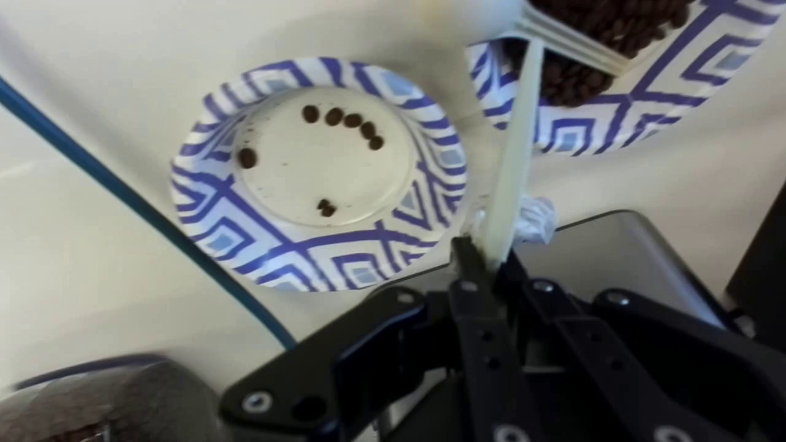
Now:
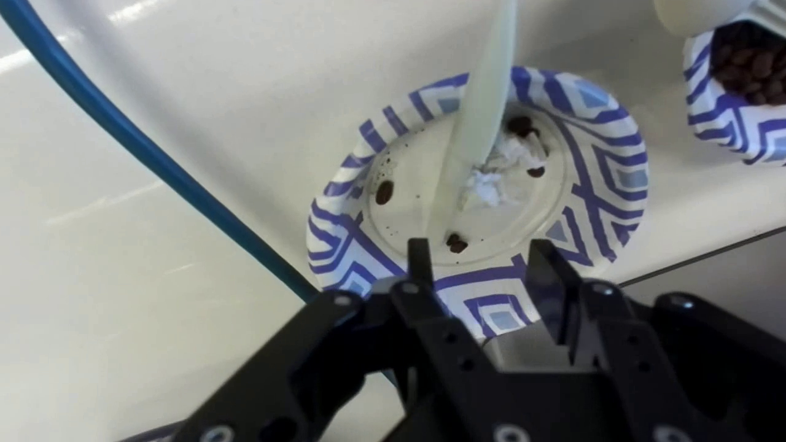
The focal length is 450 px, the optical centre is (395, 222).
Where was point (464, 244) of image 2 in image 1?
[333, 209]
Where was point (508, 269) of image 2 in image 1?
[370, 232]
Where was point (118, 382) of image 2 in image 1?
[19, 323]
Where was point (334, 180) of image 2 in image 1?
[187, 142]
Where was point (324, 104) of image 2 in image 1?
[188, 77]
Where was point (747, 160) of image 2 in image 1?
[541, 149]
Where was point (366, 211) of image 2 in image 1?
[238, 174]
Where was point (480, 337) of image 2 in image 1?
[343, 289]
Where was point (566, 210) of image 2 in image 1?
[414, 182]
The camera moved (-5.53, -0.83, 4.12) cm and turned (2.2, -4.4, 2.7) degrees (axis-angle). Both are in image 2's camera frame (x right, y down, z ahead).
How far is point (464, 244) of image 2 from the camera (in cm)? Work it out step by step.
Match in image 1: (333, 209)
Lens distortion: small
Without the rotation = (333, 209) rotated by (-2.2, 4.4, -2.7) degrees = (368, 228)
Disparity in x = 368 - 464 = -96 px
Pixels from centre = 368 - 395 = -27 px
Depth = (focal length * move right - pixels from centre * move ahead) / disparity = (450 * (-5.53) - (-27) * 4.12) / (-96) = (-2488.5 - (-111.24)) / (-96) = -2377.26 / (-96) = 24.8 cm
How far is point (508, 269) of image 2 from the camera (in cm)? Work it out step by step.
Match in image 1: (370, 232)
Lens distortion: small
Without the rotation = (370, 232) rotated by (-2.2, 4.4, -2.7) degrees = (405, 250)
Disparity in x = 405 - 508 = -103 px
Pixels from centre = 405 - 395 = 10 px
Depth = (focal length * move right - pixels from centre * move ahead) / disparity = (450 * (-5.53) - 10 * 4.12) / (-103) = (-2488.5 - 41.2) / (-103) = -2529.7 / (-103) = 24.6 cm
